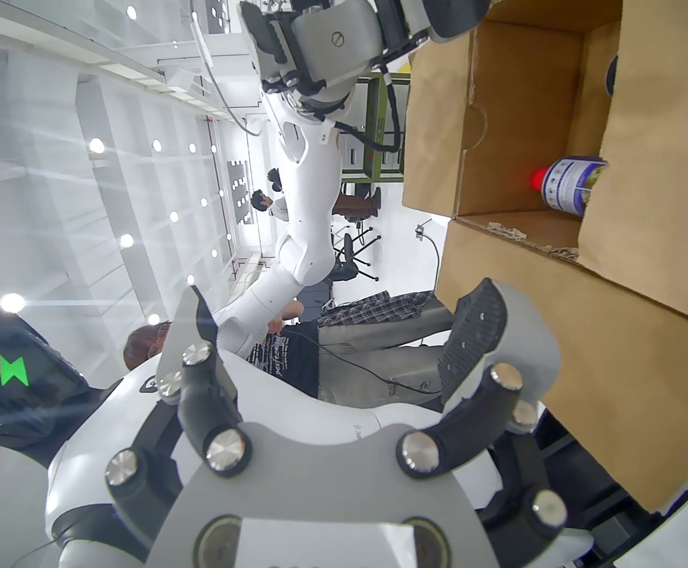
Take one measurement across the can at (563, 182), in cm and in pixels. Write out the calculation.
Real size ≈ 6.0 cm
Edge pixels: (552, 208), (575, 156)
Apparent size = √((575 − 552)² + (208 − 156)²) = 57 px
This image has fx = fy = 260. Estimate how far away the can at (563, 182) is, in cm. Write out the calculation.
Distance from the camera = focal length × real size / apparent size = 260 × 6.0 / 57 = 27.4 cm
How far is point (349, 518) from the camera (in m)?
0.05
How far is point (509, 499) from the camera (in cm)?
6.2
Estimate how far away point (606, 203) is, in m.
0.15
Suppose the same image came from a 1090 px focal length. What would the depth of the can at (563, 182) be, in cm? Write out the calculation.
Distance from the camera = focal length × real size / apparent size = 1090 × 6.0 / 57 = 114.7 cm
